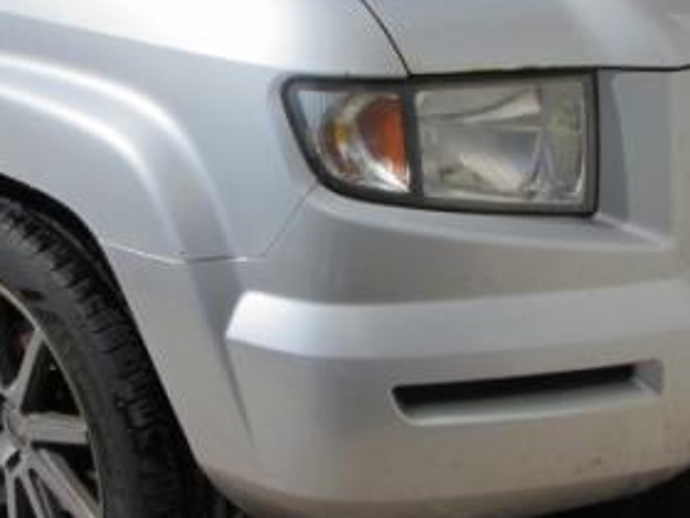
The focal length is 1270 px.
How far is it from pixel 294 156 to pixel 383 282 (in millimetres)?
205

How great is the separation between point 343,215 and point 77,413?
2.55 ft

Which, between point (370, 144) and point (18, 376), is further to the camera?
point (18, 376)

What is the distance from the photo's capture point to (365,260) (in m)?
1.71

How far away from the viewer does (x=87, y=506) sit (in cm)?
220

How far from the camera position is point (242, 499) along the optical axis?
1.93 meters

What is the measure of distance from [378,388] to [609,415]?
35 cm

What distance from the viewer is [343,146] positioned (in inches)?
68.3

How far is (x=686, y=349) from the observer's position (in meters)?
1.86

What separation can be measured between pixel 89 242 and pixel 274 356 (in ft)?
1.57

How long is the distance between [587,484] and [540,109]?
554mm

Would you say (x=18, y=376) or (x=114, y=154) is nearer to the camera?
(x=114, y=154)

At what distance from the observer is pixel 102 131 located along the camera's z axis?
1.85 metres

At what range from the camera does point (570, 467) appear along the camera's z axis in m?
1.89

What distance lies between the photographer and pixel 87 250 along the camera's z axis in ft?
6.68

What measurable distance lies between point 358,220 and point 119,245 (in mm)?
377

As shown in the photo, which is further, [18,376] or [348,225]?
[18,376]

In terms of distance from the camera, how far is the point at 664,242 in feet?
6.07

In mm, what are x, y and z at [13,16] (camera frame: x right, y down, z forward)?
(-537, -394, 2013)

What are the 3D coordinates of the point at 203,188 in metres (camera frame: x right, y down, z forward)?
(-0.20, -0.10, 1.75)

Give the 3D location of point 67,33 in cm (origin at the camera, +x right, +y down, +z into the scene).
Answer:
(-43, -35, 193)
